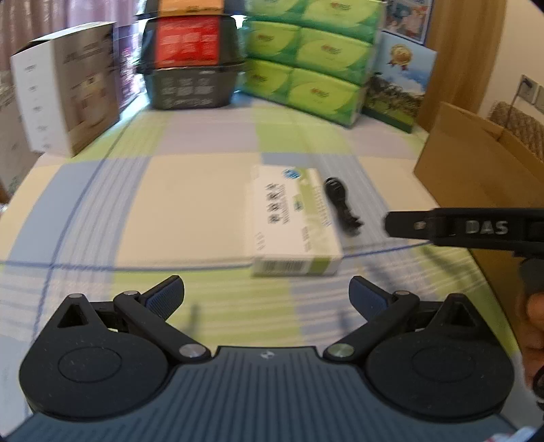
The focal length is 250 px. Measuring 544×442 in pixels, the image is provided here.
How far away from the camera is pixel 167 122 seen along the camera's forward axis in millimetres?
379

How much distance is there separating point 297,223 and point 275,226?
21mm

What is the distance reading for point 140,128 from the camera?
0.361 m

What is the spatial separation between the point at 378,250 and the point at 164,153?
0.940ft

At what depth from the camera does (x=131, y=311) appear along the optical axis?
7.6 centimetres

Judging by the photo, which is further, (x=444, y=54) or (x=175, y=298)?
(x=444, y=54)

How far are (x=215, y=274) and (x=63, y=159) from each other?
0.307 metres

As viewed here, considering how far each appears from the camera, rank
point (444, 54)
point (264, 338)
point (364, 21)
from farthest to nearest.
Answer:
point (444, 54)
point (364, 21)
point (264, 338)

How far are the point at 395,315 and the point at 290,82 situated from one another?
1.524 feet

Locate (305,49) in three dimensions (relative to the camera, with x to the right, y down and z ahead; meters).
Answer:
(0.069, -0.301, 0.384)

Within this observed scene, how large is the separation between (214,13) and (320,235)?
37.3cm

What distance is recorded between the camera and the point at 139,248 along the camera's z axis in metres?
0.205

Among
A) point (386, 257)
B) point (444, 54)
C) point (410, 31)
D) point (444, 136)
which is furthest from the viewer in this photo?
point (444, 54)

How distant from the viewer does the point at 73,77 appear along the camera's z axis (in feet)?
0.753

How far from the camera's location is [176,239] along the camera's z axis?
219 mm

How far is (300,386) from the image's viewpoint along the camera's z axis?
0.048m

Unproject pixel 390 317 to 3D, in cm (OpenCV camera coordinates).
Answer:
(4.2, 3.4, 7.4)

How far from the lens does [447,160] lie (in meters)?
0.277

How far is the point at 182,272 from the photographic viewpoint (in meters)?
0.196

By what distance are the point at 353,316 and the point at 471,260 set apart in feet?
0.640

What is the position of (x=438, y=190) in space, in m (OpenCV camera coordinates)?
(0.245, -0.038, 0.304)

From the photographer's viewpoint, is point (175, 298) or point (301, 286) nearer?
point (175, 298)

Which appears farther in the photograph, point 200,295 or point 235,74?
point 235,74
